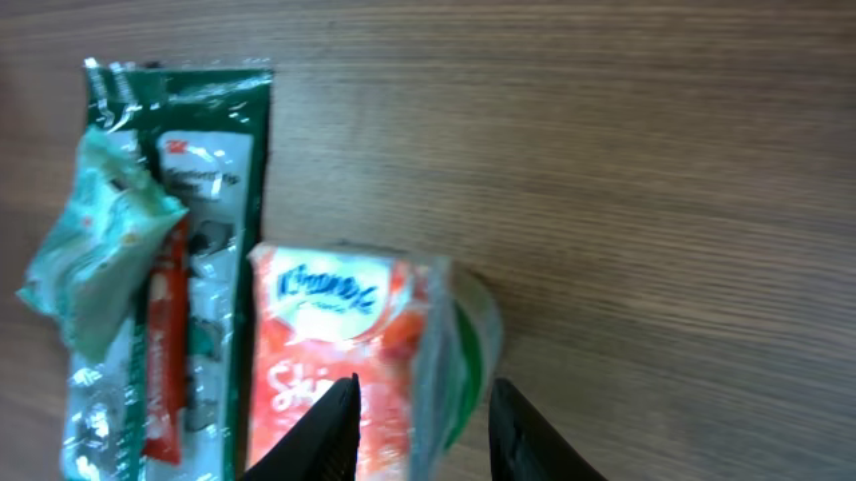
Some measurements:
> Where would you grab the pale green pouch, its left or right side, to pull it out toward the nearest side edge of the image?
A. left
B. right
A
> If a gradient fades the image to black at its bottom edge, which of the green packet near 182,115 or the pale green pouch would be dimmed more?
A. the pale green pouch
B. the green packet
A
